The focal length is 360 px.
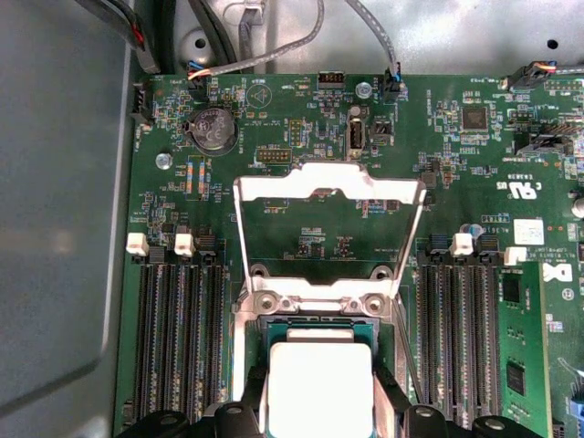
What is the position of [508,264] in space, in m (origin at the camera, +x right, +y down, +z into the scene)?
(0.087, 0.016, 0.144)

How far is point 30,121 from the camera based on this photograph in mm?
113

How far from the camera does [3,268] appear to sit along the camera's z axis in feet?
0.337

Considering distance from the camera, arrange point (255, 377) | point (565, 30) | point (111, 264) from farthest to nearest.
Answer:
point (565, 30) > point (111, 264) > point (255, 377)

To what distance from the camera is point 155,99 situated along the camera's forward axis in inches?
6.90

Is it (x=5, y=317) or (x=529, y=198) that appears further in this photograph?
(x=529, y=198)

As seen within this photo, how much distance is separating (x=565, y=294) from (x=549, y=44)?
0.129 m

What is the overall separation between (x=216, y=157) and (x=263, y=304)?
0.072 metres

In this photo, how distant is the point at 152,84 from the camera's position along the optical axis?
0.577 ft

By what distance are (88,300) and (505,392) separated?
0.571 ft

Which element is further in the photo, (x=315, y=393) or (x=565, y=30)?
(x=565, y=30)

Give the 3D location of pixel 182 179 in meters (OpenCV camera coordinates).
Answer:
(-0.052, -0.021, 0.170)

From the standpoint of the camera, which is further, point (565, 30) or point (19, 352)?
point (565, 30)

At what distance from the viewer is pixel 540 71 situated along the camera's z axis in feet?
0.499

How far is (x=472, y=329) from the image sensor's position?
15.5 centimetres

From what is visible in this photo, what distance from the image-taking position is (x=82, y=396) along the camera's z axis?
140mm

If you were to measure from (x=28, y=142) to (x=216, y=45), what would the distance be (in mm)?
110

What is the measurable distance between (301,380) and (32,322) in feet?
0.319

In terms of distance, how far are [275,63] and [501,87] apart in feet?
0.367

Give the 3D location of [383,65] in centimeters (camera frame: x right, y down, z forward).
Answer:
(4.8, -8.3, 18.8)

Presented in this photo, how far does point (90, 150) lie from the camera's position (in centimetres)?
14.5

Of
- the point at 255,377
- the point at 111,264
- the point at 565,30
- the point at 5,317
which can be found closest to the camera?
the point at 5,317

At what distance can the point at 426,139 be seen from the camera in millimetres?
168
